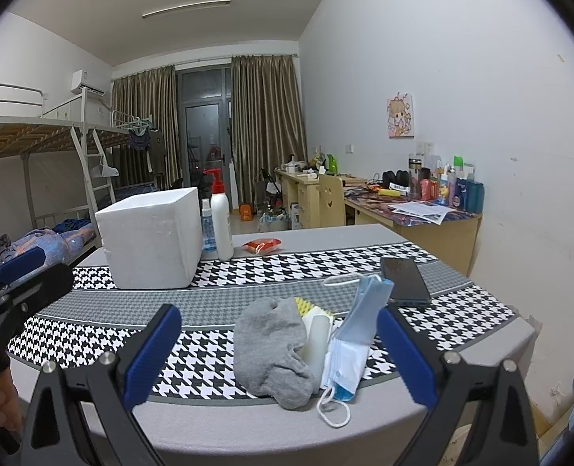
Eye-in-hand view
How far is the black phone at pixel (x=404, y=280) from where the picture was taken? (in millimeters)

383 mm

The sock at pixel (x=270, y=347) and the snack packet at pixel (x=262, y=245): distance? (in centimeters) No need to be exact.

33 cm

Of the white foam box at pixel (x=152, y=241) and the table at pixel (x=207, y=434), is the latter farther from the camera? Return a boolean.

false

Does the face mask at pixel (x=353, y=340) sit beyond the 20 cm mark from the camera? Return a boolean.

true

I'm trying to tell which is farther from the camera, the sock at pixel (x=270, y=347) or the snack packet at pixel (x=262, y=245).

the snack packet

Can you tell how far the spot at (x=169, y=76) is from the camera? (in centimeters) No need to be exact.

308 cm

